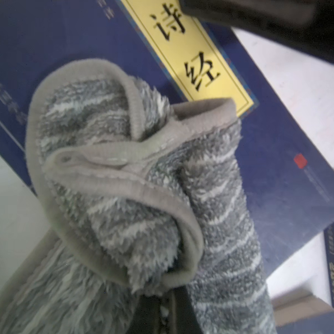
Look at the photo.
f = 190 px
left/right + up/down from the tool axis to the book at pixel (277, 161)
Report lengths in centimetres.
Right 6.2 centimeters / up 4.2 centimeters
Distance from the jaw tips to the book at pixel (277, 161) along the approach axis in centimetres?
3.2 centimeters
